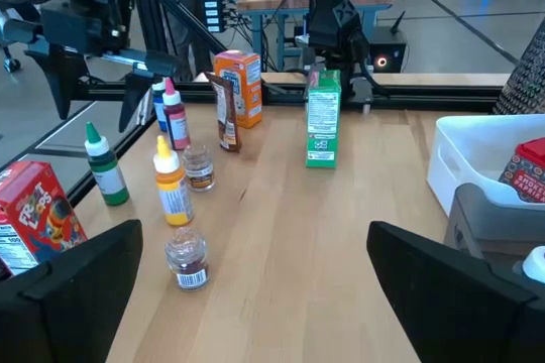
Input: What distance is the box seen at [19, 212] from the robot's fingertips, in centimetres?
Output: 26.8 cm in a straight line.
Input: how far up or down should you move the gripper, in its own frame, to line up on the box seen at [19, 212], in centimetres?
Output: The gripper should go 7.4 cm down.
